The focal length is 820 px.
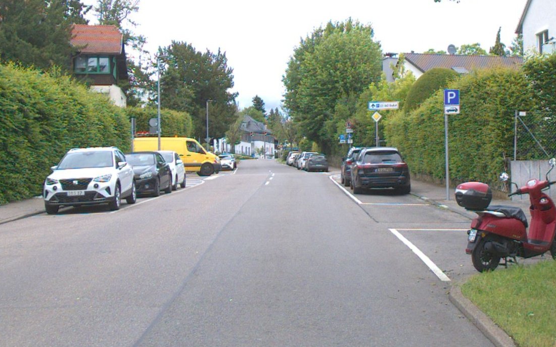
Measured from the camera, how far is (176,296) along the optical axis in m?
8.44

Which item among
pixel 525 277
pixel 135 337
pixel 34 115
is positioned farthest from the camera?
pixel 34 115

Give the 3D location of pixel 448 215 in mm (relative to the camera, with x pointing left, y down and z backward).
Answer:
(-3830, 898, -18238)

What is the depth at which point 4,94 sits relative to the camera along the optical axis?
23606 millimetres

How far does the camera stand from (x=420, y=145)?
115 feet

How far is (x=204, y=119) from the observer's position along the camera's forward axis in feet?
263

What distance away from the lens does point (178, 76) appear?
75953mm

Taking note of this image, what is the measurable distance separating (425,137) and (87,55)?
40.8 metres

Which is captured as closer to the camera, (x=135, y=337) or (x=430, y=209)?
(x=135, y=337)

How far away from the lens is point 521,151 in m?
21.6

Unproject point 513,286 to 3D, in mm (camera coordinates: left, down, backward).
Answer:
(-2458, 1123, -8450)

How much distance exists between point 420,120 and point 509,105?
11823mm

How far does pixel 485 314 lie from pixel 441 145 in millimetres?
23693

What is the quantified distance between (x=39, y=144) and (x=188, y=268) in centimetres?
1740

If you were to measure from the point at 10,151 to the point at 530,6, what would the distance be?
103 feet

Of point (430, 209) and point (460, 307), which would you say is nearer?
point (460, 307)

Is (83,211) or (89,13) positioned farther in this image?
(89,13)

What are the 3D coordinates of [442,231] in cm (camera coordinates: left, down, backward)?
(-302, 101, -1492)

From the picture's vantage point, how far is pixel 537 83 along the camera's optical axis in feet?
72.7

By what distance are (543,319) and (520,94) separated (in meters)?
15.9

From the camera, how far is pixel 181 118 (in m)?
67.2

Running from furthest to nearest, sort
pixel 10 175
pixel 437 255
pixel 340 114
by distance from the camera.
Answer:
pixel 340 114, pixel 10 175, pixel 437 255

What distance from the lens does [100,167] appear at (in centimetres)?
2025
